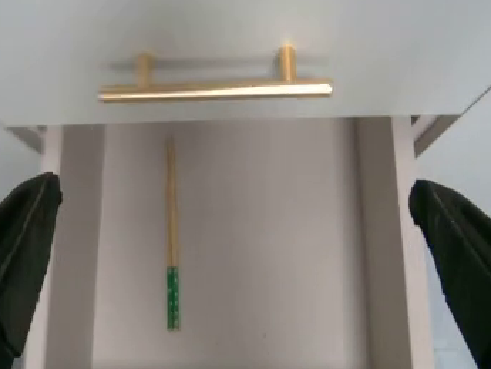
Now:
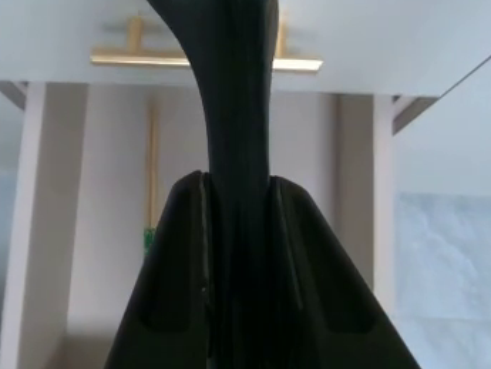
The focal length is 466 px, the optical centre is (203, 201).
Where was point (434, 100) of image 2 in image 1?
[456, 117]
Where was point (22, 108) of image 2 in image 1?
[40, 153]
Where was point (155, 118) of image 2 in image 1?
[172, 156]
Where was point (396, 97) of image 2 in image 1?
[415, 117]
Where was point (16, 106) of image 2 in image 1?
[34, 151]
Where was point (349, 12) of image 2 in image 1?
[357, 32]
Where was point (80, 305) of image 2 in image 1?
[102, 351]
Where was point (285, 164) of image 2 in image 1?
[306, 194]
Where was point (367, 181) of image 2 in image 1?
[393, 205]
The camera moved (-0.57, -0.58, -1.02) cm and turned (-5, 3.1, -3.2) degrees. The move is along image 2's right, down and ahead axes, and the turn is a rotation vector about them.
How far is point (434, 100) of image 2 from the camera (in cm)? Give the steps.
Same point in image 1: (456, 117)
Lens distortion: small
With the camera's turn undone = (456, 117) rotated by (5, -3.1, 3.2) degrees = (434, 91)
Parallax in y = 91 − 100 = -9 px, too small to triangulate
Depth by eye ≈ 48.5 cm
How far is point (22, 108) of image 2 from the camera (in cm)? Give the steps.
Same point in image 1: (40, 153)
Lens distortion: small
With the camera's turn undone = (40, 153) rotated by (5, -3.1, 3.2) degrees = (13, 100)
Parallax in x = 13 − 22 = -9 px, too small to triangulate
Depth by eye ≈ 51.1 cm
